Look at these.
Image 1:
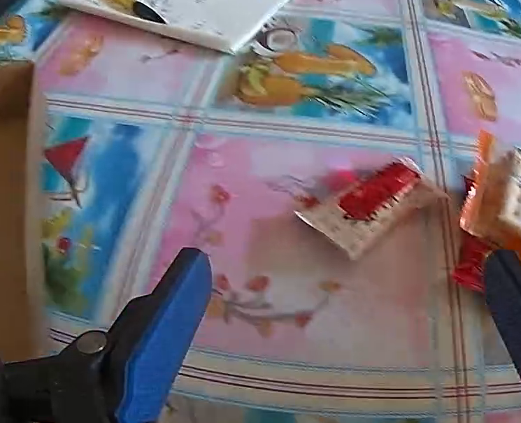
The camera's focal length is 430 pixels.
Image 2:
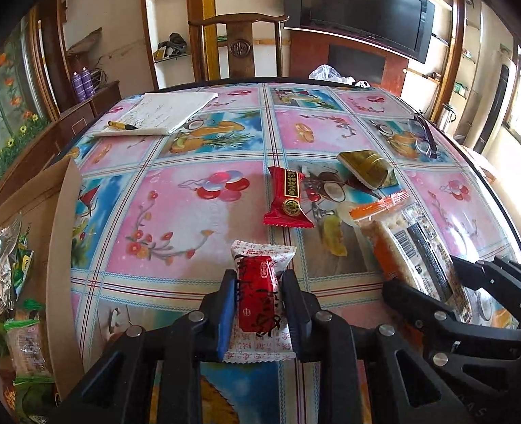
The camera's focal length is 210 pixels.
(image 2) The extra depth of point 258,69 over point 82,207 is 105.1 cm.
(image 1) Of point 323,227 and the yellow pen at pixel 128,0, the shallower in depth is point 323,227.
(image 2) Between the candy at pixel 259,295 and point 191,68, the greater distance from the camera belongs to point 191,68.
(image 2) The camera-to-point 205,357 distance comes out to 6.0 cm.
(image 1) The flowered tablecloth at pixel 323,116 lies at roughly 25.7 cm from the camera.
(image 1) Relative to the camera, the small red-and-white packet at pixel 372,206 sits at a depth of 19.5 cm.
